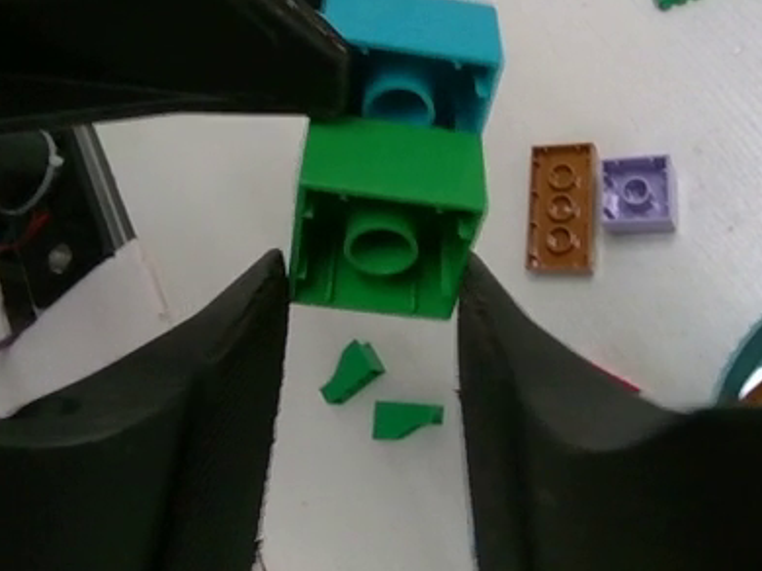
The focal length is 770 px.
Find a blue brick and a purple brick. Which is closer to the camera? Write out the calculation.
Blue brick: at (432, 55), depth ≈ 12.9 cm
Purple brick: at (635, 206), depth ≈ 35.4 cm
Compare the depths: 12.9 < 35.4
Closer to the camera: blue brick
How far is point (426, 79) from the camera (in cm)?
13.6
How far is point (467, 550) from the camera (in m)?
0.360
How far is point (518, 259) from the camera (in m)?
0.391
